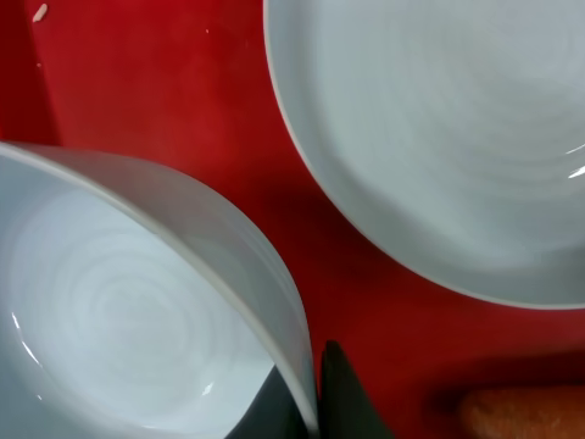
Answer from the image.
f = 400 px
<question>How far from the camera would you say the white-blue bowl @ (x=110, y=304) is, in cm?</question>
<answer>11.7</answer>
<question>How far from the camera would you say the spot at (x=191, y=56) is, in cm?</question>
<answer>14.6</answer>
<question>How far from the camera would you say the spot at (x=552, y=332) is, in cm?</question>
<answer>14.0</answer>
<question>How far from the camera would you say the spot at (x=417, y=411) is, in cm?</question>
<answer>14.3</answer>
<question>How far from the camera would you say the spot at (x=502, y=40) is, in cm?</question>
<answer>13.9</answer>
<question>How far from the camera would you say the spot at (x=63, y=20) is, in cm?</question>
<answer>14.8</answer>
